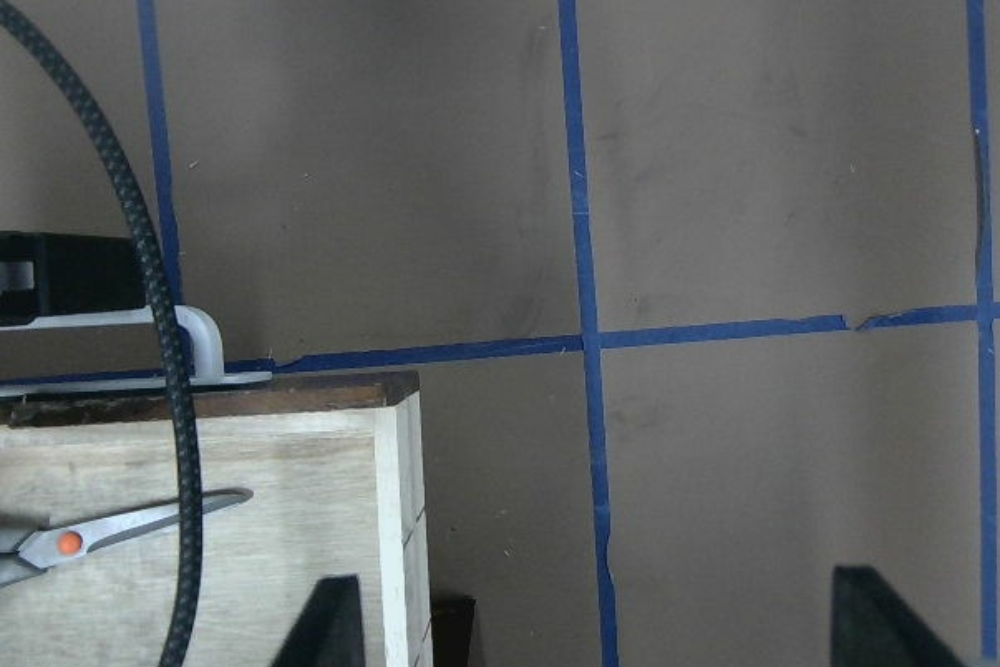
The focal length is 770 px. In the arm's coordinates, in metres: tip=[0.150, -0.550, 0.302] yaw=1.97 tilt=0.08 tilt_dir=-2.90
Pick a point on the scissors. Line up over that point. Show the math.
Scissors: pixel (30, 550)
Spot straight below the gripper: (552, 390)
Offset right in the image ≈ -0.240 m
Offset up in the image ≈ -0.051 m
Image right, in the arm's axes = (cos(yaw), sin(yaw)) = (cos(1.97), sin(1.97)) = (-0.389, 0.921)
Image up, in the arm's axes = (-sin(yaw), cos(yaw)) = (-0.921, -0.389)
Move = offset right * image right + offset up * image up = -0.240 * (-0.389, 0.921) + (-0.051) * (-0.921, -0.389) = (0.140, -0.201) m
Target = tip + move = (0.150, -0.550) + (0.140, -0.201) = (0.290, -0.751) m
Distance to move = sqrt(0.140^2 + (-0.201)^2) = 0.245 m
Lined up before moving (within 0.02 m)? 0.245 >= 0.02, so no
